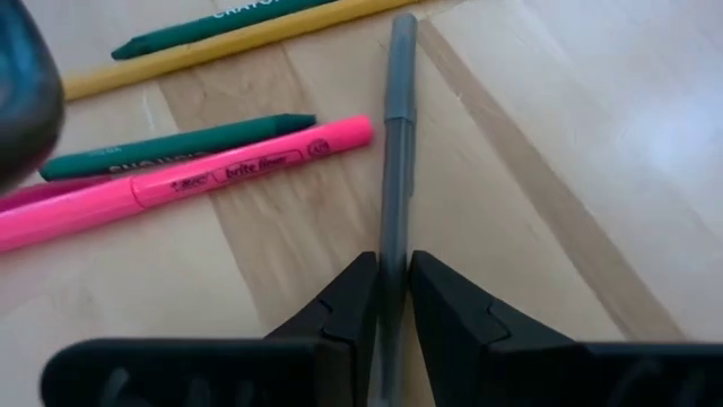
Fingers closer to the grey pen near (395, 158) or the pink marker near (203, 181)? It's the grey pen that's closer.
